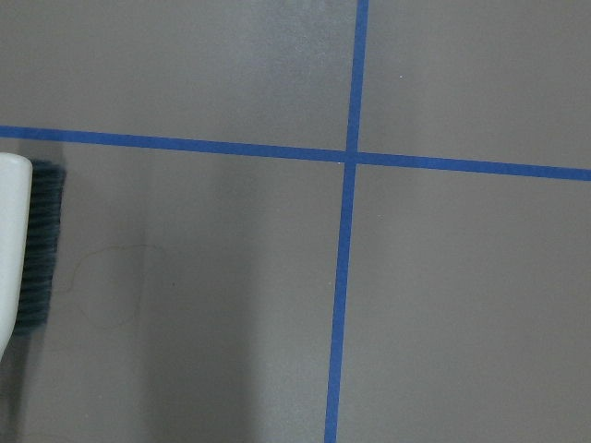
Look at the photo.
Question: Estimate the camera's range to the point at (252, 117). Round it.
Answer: approximately 37 cm

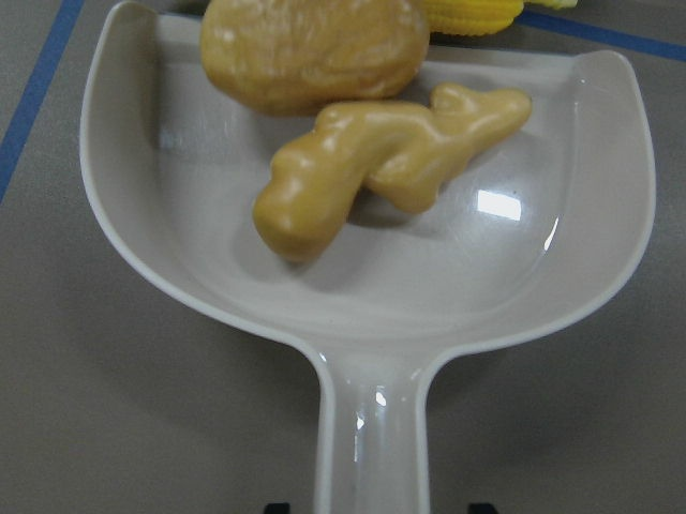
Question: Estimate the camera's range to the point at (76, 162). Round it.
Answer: approximately 22 cm

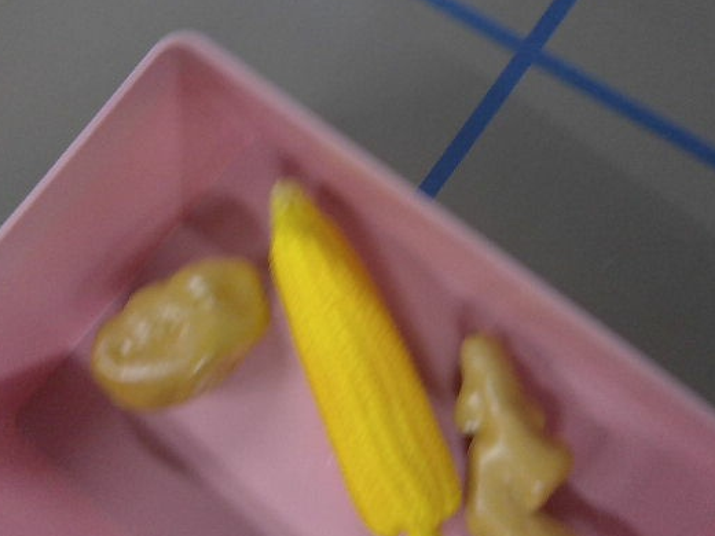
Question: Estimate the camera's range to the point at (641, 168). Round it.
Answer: approximately 32 cm

